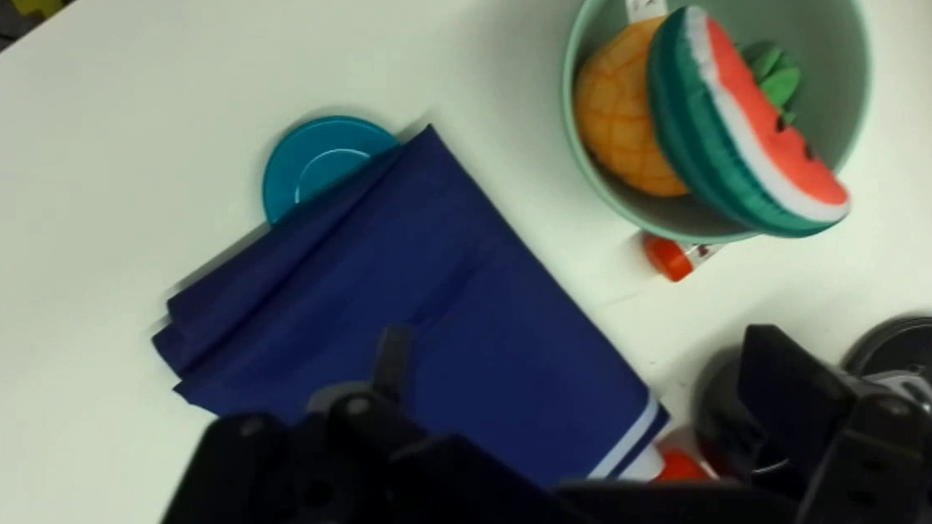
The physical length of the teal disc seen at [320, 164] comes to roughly 80 millimetres.
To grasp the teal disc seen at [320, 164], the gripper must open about 41 millimetres.
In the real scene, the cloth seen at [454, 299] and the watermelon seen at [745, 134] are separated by 194 millimetres, point to point.
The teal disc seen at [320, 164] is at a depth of 383 millimetres.
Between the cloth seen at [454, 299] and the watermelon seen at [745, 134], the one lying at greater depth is the cloth.
